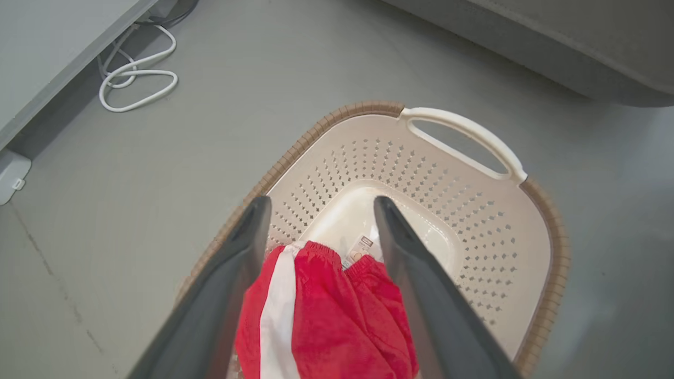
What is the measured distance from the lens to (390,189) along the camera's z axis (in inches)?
13.87

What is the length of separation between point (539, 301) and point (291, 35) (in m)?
0.53

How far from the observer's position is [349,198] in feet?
1.19

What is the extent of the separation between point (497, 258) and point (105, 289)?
0.51 metres

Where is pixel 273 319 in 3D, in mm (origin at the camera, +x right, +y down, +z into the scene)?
(-61, 126, 257)

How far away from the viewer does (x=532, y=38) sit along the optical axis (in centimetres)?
31.9

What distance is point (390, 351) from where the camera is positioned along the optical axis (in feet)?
0.88

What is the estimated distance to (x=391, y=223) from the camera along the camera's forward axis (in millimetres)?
82

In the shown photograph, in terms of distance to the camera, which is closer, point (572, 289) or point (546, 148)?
point (572, 289)

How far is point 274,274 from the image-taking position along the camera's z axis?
27.9 centimetres

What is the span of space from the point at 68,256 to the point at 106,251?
6.9 cm

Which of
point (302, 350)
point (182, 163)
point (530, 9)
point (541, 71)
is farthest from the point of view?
point (182, 163)

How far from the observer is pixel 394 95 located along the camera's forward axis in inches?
17.09

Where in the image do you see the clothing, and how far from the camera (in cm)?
(332, 319), 26.3 cm

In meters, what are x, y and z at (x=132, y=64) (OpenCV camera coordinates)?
(-0.379, -0.232, 0.472)

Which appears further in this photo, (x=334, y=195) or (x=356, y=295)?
(x=334, y=195)

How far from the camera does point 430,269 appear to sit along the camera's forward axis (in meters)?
0.07

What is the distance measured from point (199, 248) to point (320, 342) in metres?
0.23
